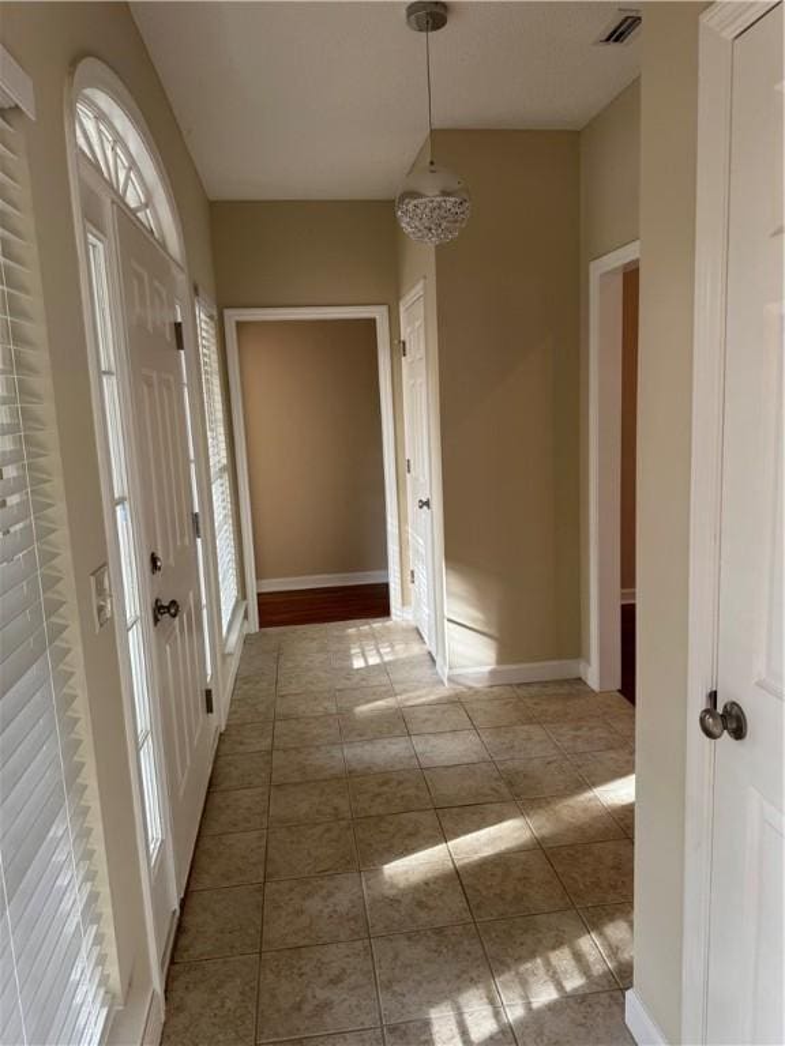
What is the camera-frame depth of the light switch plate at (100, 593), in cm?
152.4
